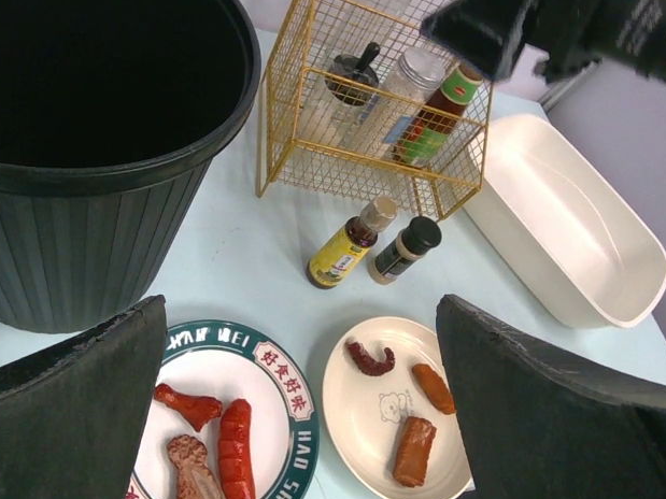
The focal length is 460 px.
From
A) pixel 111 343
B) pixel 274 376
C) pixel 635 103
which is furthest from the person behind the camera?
pixel 635 103

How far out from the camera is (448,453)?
51.2 centimetres

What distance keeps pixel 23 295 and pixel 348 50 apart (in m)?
0.454

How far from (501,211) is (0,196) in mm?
611

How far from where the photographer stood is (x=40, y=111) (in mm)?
392

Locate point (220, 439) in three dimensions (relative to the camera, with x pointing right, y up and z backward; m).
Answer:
(-0.100, -0.167, -0.402)

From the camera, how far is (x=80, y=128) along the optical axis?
0.413 metres

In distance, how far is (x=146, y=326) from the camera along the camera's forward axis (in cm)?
12.6

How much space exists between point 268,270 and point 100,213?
0.300 meters

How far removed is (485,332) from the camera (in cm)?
11.1

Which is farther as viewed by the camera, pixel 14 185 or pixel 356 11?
pixel 356 11

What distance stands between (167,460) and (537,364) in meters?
0.382

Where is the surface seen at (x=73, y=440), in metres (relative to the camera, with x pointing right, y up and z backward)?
(-0.050, -0.037, -0.086)

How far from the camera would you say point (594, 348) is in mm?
714

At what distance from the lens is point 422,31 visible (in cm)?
32.8

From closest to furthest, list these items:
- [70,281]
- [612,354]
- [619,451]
[619,451] < [70,281] < [612,354]

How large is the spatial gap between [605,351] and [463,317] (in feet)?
2.354

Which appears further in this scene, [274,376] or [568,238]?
[568,238]

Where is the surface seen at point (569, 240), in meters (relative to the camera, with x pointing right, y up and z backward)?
(0.410, 0.016, -0.826)

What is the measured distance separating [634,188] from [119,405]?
3.361ft

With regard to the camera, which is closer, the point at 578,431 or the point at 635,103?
the point at 578,431

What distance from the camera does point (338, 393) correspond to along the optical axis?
0.487 metres

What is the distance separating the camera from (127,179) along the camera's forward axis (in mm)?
210
